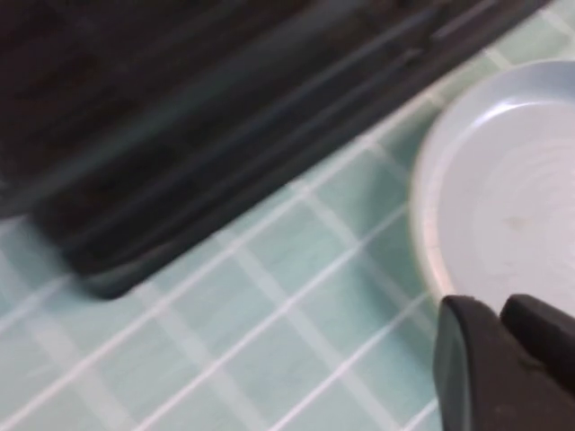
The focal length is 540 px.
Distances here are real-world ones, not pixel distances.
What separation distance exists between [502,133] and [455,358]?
251 millimetres

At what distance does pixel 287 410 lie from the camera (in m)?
0.280

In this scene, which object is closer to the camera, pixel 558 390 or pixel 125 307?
pixel 558 390

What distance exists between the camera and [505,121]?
32.3 centimetres

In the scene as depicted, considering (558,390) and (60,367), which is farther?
(60,367)

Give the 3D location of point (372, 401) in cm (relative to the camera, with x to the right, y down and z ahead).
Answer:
(4.2, 9.2, 27.9)

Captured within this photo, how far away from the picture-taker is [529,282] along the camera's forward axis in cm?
29.3

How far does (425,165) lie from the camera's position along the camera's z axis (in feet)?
1.007

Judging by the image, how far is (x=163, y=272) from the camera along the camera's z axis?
30.7cm

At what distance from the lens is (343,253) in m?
0.304

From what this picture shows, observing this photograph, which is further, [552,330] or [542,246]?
[542,246]

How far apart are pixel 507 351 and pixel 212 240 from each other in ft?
0.776

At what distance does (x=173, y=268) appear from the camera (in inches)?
12.10

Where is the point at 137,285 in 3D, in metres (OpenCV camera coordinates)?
(-0.084, 0.035, 0.303)

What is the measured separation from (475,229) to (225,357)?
153 mm

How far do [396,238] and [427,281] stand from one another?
3.3cm

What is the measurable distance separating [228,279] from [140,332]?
2.16 inches

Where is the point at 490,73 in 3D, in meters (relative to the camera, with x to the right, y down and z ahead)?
(0.124, -0.092, 0.341)

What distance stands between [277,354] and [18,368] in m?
0.139

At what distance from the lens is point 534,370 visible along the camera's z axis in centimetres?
8.2

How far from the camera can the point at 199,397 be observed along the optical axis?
0.937 ft
